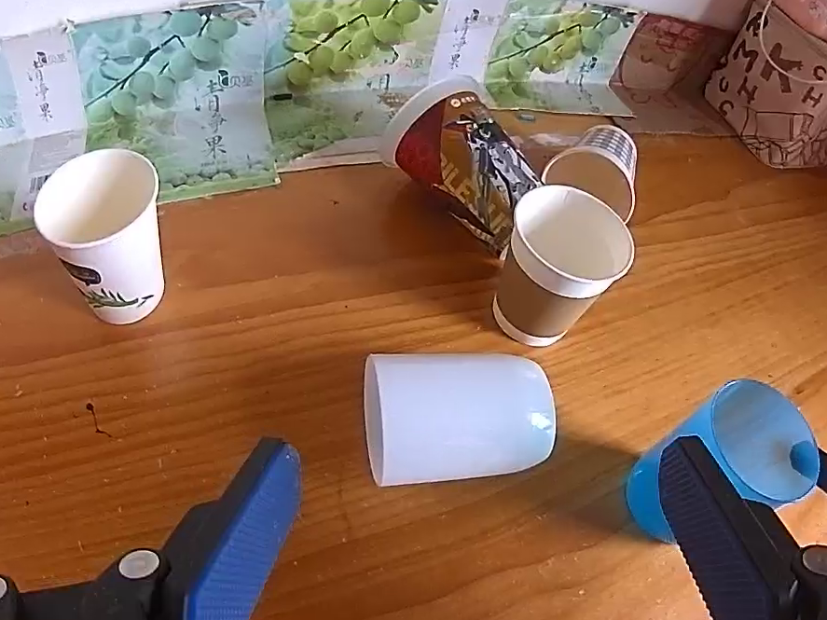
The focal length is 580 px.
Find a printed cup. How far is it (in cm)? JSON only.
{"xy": [568, 246], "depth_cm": 32.2}
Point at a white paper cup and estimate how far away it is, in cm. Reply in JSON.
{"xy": [97, 208], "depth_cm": 28.0}
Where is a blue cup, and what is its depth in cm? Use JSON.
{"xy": [760, 439], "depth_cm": 24.9}
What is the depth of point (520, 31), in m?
0.498
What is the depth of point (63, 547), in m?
0.215
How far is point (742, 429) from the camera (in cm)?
25.0
